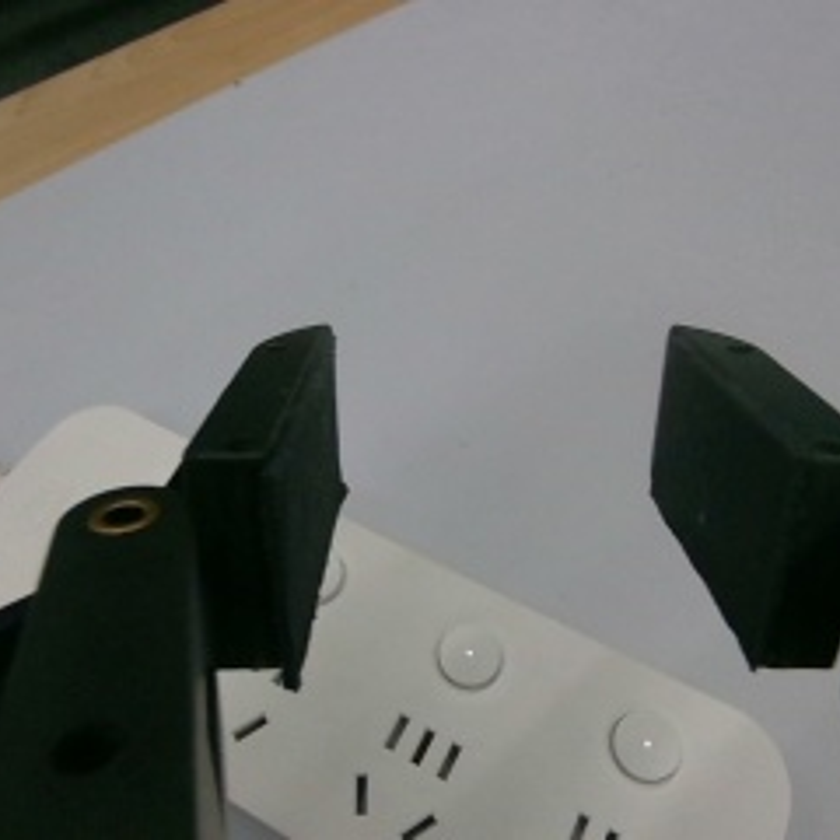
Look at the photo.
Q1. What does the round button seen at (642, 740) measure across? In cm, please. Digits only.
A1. 1.4

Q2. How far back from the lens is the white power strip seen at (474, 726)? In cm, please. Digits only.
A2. 16.6

